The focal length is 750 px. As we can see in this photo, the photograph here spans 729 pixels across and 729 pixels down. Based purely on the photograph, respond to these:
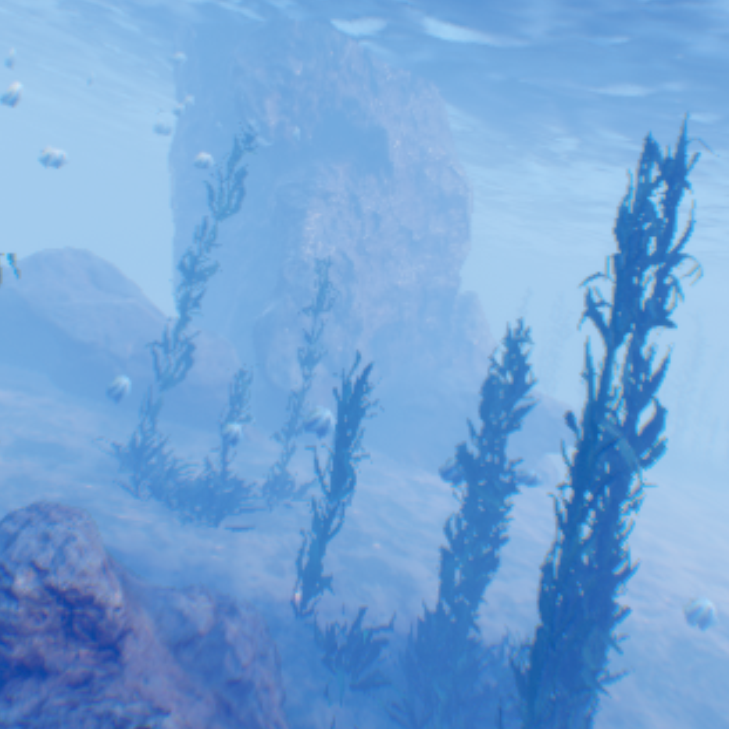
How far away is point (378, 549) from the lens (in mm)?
16289

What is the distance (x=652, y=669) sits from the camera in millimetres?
14749

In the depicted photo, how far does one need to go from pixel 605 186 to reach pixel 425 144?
542 inches

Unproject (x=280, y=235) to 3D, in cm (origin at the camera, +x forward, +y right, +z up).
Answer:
(2312, -265, 413)

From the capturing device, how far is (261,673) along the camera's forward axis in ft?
31.7

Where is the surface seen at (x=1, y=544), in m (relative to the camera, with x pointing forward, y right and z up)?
(7.94, -3.62, -1.71)

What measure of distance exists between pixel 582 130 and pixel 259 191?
12.2 m

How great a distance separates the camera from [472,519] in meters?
11.8

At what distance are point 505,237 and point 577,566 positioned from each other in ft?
206

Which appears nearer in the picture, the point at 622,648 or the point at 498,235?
the point at 622,648

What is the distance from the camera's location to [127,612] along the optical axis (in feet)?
28.3

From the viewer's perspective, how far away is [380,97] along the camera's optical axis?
971 inches

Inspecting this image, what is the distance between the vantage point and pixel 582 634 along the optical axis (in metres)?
9.74

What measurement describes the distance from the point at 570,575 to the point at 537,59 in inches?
649

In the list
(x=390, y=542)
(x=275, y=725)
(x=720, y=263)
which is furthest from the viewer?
(x=720, y=263)

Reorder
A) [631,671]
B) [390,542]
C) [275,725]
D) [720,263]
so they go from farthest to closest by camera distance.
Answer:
[720,263] → [390,542] → [631,671] → [275,725]

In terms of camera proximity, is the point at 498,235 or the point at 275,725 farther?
the point at 498,235

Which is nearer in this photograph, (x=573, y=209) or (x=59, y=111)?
(x=573, y=209)

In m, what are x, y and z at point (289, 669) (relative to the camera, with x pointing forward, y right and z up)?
(11.49, -1.05, -4.09)

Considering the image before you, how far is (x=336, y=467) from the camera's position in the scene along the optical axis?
12355 mm

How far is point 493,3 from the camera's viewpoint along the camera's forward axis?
689 inches

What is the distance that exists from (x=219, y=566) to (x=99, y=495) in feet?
10.2

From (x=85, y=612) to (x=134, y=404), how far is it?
14133 mm
